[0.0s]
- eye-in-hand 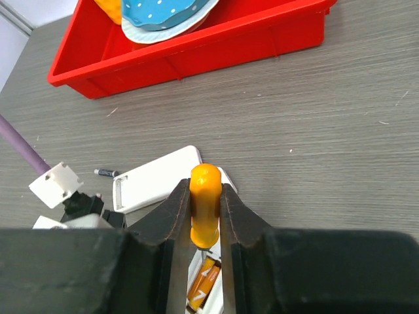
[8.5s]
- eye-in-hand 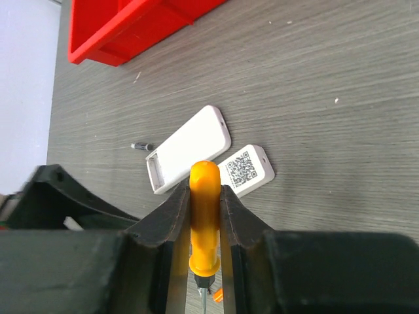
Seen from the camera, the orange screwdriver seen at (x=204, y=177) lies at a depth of 118 mm.
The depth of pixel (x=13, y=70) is 666 mm.
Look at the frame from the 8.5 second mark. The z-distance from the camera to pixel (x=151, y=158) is 341 mm.
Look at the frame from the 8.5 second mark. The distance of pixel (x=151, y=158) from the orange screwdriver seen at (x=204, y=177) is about 236 mm.
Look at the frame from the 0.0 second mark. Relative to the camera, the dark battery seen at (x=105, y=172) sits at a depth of 373 mm.
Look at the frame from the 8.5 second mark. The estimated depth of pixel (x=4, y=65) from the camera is 652 mm.
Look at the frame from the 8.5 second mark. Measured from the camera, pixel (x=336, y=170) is 199 mm away.
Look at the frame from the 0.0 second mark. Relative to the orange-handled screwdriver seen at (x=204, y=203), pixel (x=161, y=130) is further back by 253 mm.
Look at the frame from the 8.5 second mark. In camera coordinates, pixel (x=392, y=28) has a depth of 181 mm.
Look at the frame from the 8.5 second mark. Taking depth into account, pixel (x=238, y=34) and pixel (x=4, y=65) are 684 mm apart.
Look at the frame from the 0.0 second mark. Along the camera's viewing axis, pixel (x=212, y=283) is 244 mm out.
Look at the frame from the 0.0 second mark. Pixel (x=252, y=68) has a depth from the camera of 352 mm.
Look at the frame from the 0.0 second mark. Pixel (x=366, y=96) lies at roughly 276 mm from the camera.
